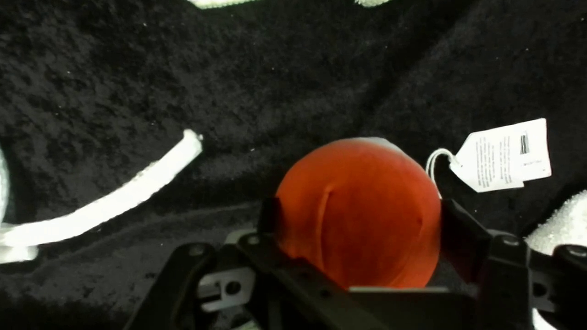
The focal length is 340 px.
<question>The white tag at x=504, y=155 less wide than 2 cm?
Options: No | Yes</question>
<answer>No</answer>
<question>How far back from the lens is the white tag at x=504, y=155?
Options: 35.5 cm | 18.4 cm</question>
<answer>18.4 cm</answer>
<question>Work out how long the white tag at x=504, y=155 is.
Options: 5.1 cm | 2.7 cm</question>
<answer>5.1 cm</answer>
